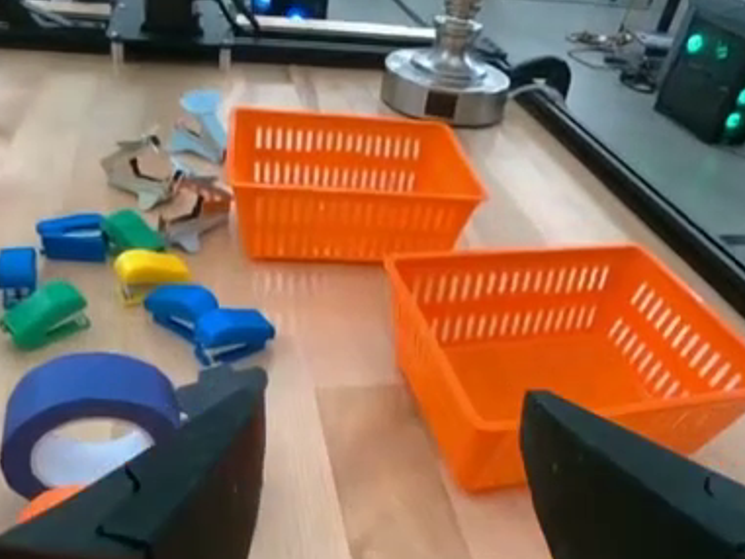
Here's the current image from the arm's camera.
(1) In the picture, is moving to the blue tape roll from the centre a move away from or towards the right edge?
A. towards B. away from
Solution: B.
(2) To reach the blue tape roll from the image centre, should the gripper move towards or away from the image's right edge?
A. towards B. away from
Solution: B.
